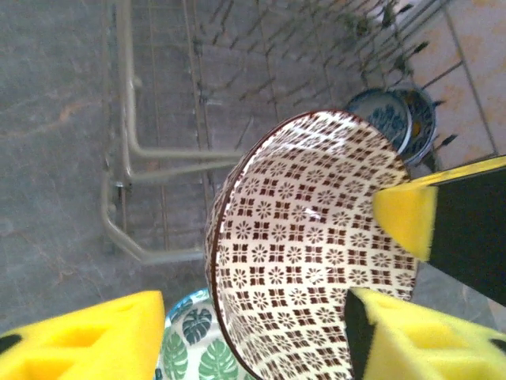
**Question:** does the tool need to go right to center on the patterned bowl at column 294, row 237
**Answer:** yes

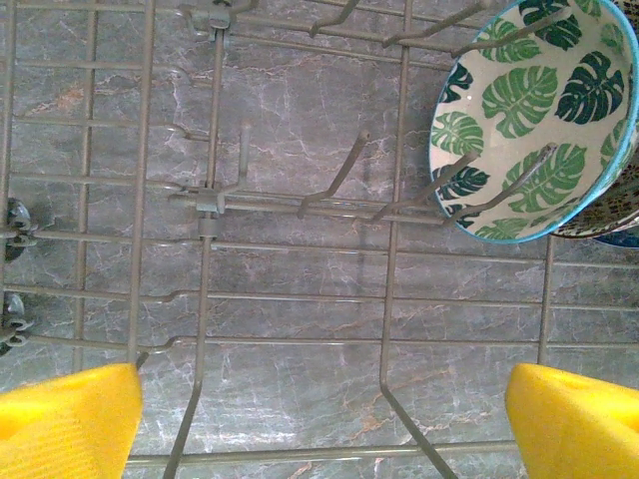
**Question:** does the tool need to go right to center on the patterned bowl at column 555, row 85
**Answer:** yes

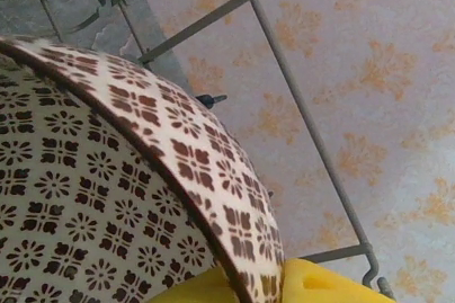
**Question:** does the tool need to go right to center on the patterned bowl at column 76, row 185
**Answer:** no

